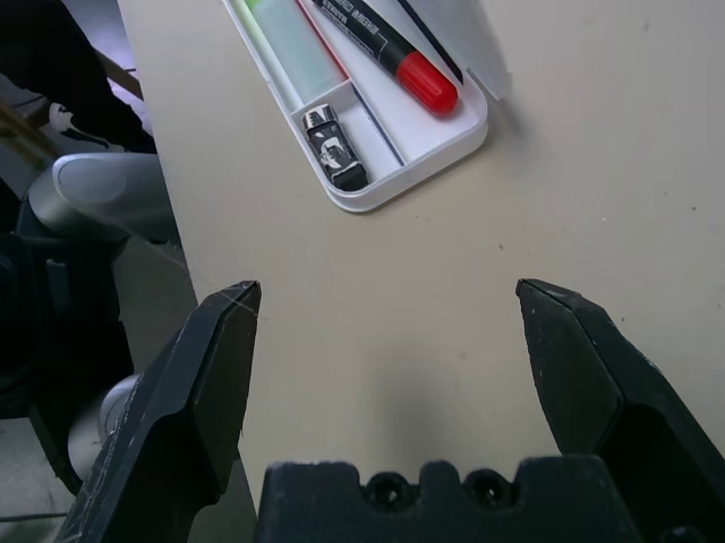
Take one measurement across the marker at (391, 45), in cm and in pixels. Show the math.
Physical size ≈ 1.7 cm
Endpoints: (377, 61), (401, 35)
Size in pixels = √((401 − 377)² + (61 − 35)²) = 35 px
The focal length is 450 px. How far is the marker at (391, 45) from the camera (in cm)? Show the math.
Distance from the camera = focal length × physical size ÷ size in pixels = 450 × 1.7 ÷ 35 = 21.9 cm
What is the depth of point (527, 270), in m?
0.189
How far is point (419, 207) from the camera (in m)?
0.210
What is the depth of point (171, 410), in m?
0.074
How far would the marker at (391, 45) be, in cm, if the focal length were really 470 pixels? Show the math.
Distance from the camera = focal length × physical size ÷ size in pixels = 470 × 1.7 ÷ 35 = 22.8 cm
